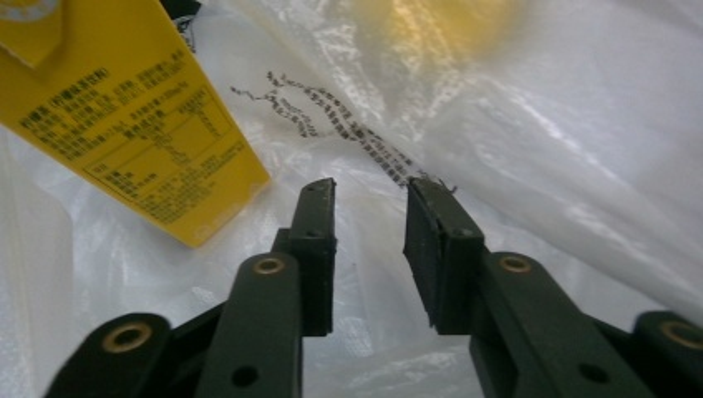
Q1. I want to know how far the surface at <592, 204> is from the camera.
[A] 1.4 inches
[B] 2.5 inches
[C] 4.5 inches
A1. C

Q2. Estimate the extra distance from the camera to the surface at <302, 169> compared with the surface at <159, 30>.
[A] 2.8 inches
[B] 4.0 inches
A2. A

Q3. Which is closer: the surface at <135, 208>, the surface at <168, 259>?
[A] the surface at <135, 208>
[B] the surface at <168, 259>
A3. A

